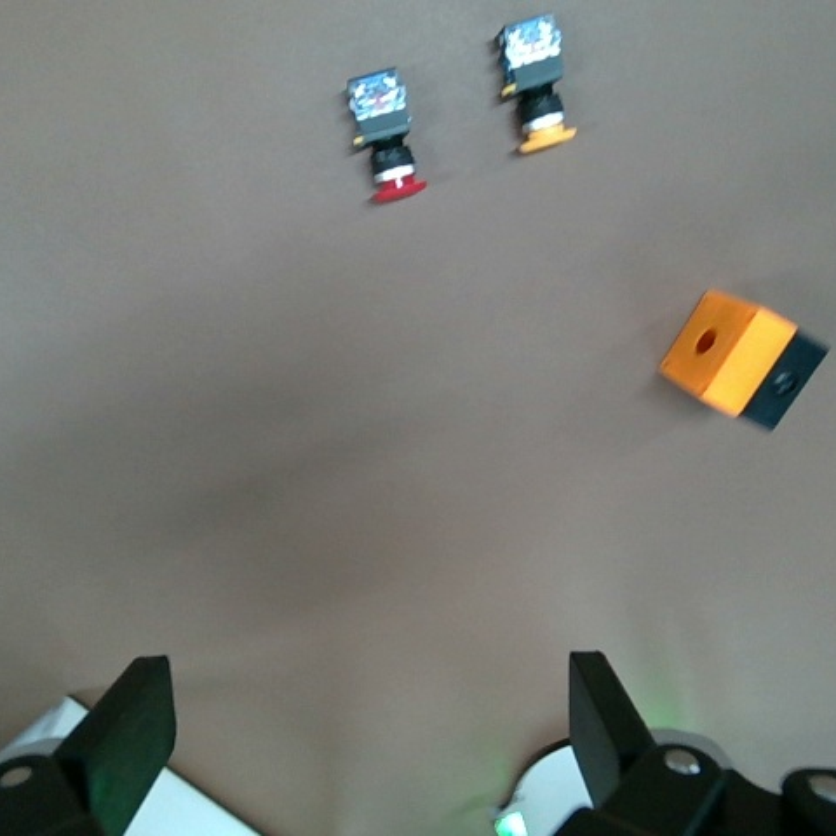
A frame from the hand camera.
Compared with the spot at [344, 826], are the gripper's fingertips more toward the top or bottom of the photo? top
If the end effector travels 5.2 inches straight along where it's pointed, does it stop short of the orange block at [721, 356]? yep
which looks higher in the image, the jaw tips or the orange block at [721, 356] the orange block at [721, 356]
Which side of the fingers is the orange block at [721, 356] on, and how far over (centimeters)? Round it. 23 centimeters to the right
